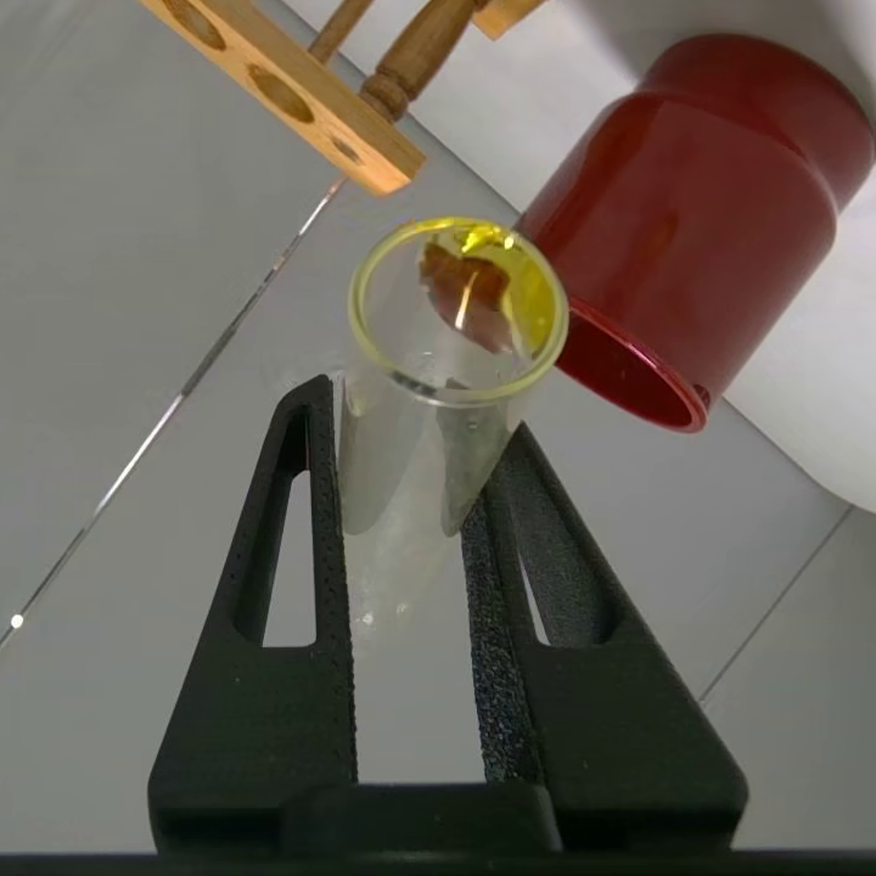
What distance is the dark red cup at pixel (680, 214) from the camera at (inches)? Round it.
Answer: Approximately 8 inches.
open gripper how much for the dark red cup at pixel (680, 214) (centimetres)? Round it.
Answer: Approximately 7 centimetres.
